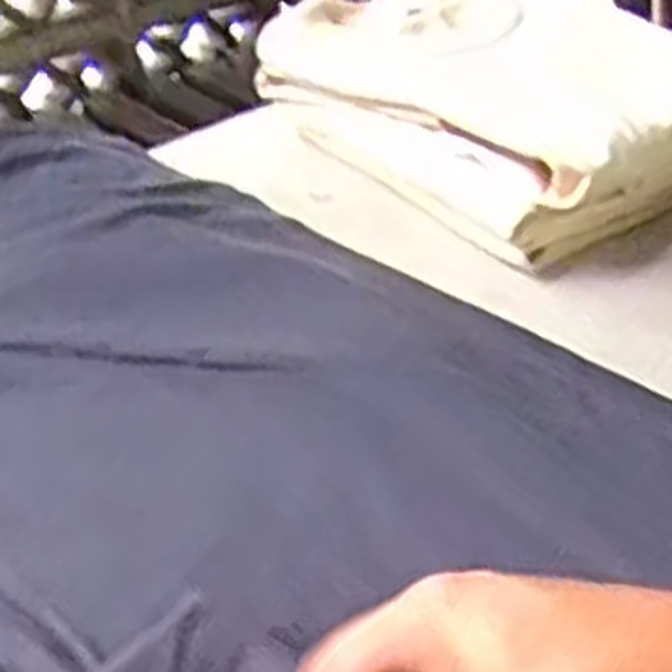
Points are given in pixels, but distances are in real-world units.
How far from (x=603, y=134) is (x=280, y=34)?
0.214 metres

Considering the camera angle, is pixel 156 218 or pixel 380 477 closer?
pixel 380 477

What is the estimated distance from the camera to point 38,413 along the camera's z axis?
53.9 centimetres

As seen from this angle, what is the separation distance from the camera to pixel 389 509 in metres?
0.477

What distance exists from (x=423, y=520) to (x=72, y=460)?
0.524ft

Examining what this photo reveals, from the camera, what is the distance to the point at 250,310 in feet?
1.935

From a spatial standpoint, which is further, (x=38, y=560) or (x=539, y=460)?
(x=539, y=460)

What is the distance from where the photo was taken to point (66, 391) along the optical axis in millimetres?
553

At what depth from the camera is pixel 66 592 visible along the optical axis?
1.463ft

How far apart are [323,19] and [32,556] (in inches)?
16.50

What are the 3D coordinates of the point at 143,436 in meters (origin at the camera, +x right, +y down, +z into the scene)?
(-0.087, 0.046, 0.522)

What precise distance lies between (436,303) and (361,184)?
0.124 meters

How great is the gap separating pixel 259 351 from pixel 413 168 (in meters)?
0.182

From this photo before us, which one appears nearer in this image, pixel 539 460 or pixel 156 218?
pixel 539 460

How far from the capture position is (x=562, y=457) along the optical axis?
51.8 centimetres

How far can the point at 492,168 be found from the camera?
64.6cm

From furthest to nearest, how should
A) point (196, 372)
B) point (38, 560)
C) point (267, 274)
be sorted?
point (267, 274) → point (196, 372) → point (38, 560)

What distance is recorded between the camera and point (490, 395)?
1.817ft

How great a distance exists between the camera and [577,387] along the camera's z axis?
22.52 inches

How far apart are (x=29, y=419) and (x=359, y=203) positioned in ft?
0.884

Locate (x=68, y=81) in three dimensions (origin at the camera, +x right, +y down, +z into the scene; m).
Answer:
(-0.611, -0.582, 2.720)

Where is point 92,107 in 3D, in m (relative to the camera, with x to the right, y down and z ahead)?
(-0.571, -0.536, 2.789)

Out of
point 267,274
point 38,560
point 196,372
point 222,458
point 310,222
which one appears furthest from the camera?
point 310,222
